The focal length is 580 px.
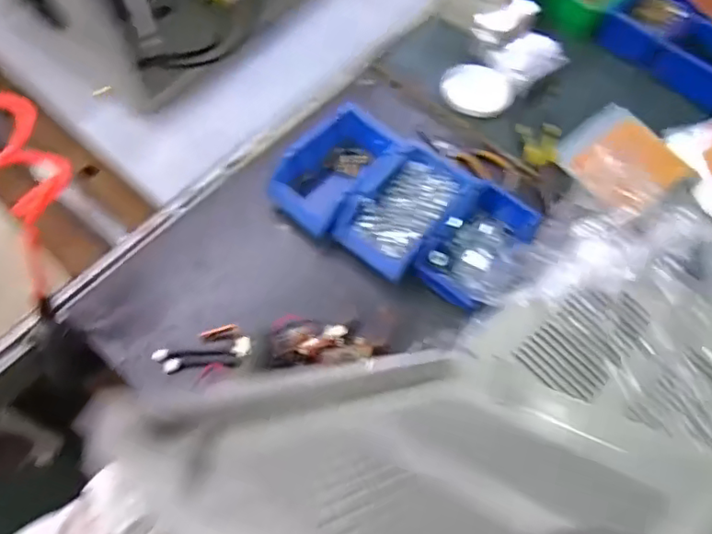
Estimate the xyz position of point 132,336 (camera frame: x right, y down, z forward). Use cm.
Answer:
(-29.5, 9.2, 76.2)

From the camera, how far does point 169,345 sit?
2.511 feet

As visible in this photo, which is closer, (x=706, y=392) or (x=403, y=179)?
(x=706, y=392)

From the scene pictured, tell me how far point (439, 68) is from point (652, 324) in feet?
1.709

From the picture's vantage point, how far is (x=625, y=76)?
95.1 cm

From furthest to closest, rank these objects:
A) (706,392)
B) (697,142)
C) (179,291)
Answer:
(697,142) > (179,291) > (706,392)

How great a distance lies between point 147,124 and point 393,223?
42.1 centimetres

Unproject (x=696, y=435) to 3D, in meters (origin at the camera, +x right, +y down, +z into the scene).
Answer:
(0.368, 0.181, 0.622)

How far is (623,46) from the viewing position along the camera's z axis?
945 mm

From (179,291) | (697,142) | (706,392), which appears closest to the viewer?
(706,392)

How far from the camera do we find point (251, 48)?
0.976 m

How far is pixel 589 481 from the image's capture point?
47.4 cm

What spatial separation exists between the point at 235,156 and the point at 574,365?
558 mm

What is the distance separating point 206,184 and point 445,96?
0.404 m

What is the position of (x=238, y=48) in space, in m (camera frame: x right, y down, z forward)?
(-0.196, -0.364, 0.960)

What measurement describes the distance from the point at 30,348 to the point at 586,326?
705 mm

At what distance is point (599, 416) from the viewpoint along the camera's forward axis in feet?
2.175

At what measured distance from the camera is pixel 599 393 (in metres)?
0.667

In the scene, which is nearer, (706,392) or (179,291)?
(706,392)

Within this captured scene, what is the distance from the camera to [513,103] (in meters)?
0.920

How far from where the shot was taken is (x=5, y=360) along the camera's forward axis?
2.460 feet

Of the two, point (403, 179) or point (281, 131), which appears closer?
point (403, 179)

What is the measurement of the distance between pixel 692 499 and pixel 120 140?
926 mm
